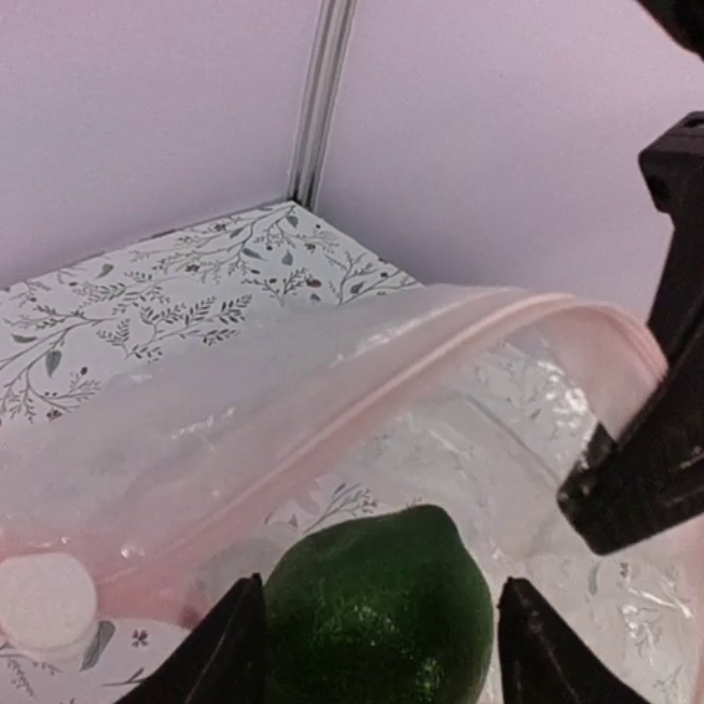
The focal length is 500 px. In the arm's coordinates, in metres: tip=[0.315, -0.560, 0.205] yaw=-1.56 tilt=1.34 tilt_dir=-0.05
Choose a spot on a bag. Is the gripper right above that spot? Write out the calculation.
Bag: pixel (456, 399)
Where the gripper would land: (383, 602)
Offset right in the picture: about 0.111 m
Offset up in the picture: about 0.268 m
Picture right, in the arm's axes = (cos(yaw), sin(yaw)) = (cos(-1.56), sin(-1.56)) = (0.011, -1.000)
Picture up, in the arm's axes = (-sin(yaw), cos(yaw)) = (1.000, 0.011)
Move = offset right * picture right + offset up * picture up = 0.111 * (0.011, -1.000) + 0.268 * (1.000, 0.011) = (0.269, -0.108) m
Target = tip + move = (0.315, -0.560) + (0.269, -0.108) = (0.584, -0.668) m
Distance to move = sqrt(0.269^2 + (-0.108)^2) = 0.290 m
Lined up (within 0.02 m)? 0.290 >= 0.02, so no
